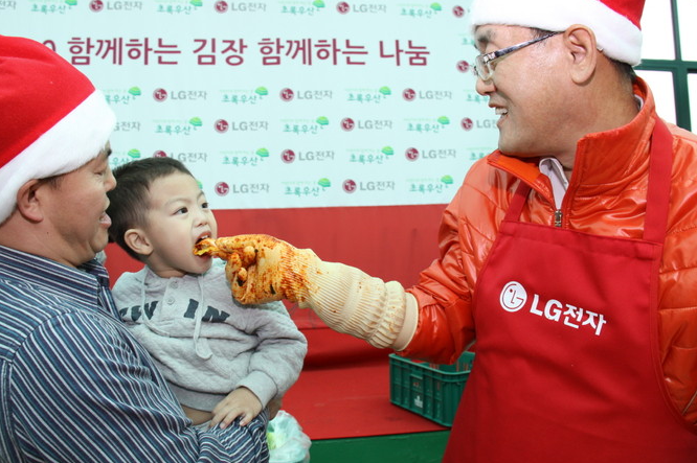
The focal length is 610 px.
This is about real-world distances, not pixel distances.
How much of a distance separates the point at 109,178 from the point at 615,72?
39.7 inches

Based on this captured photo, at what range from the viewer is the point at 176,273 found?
4.57 feet

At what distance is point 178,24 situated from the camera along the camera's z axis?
11.0ft

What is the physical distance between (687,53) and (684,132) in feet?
12.8

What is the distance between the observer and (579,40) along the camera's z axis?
1.20 meters

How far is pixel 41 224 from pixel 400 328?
0.71 metres

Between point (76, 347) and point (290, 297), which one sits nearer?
point (76, 347)

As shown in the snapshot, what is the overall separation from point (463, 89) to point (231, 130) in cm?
137

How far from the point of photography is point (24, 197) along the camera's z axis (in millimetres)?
972

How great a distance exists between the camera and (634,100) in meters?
1.27

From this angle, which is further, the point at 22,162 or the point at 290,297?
the point at 290,297

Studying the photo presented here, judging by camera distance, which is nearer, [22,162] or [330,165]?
[22,162]

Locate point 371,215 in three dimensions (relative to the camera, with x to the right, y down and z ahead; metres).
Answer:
(0.13, -0.09, 3.53)

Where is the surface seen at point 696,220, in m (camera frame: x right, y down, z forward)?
(0.61, -0.02, 1.08)

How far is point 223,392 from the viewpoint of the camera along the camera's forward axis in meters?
1.30

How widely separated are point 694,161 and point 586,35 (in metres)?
0.31

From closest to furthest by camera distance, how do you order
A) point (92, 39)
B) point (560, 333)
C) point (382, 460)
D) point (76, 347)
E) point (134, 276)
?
point (76, 347) → point (560, 333) → point (134, 276) → point (382, 460) → point (92, 39)

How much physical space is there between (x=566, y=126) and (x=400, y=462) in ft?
5.35

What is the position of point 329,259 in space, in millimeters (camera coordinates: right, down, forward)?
(-112, 163, 3522)

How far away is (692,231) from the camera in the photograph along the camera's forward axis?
1.07 m

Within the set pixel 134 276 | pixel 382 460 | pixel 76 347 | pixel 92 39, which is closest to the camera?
pixel 76 347

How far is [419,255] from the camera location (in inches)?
142

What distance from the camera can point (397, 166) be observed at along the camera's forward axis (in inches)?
140
